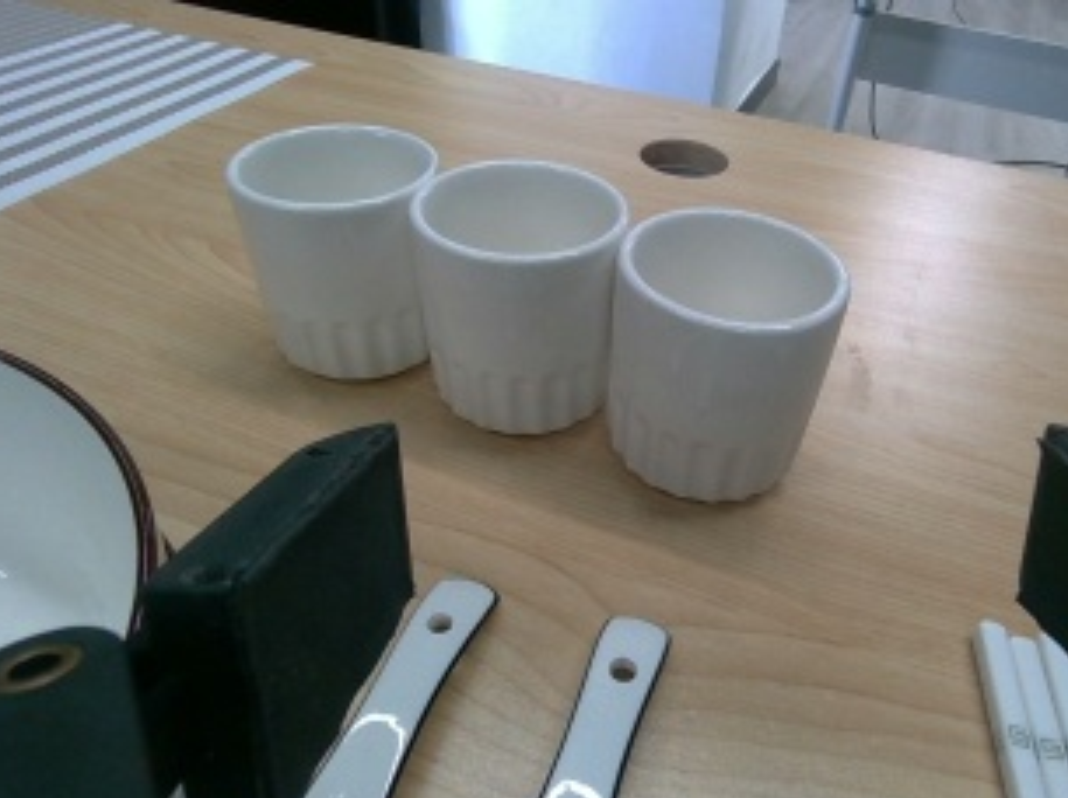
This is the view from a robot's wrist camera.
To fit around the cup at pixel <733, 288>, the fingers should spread 5.8 cm.
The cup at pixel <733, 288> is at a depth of 23.9 cm.
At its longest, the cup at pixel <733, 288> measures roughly 8.5 cm.
